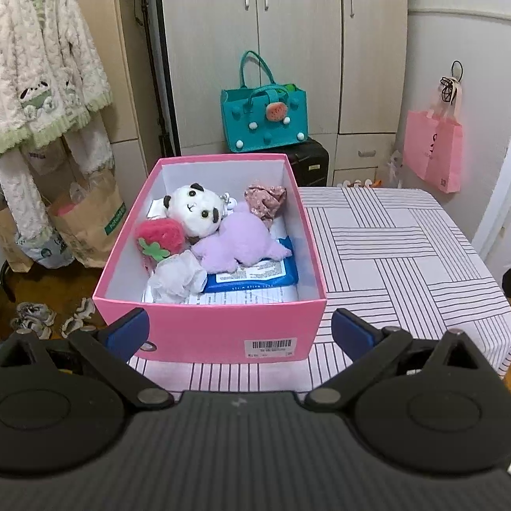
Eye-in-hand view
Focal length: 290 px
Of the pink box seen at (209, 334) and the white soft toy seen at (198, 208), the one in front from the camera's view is the pink box.
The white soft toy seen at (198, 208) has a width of 7.4cm.
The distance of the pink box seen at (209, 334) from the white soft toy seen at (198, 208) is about 16.5cm.
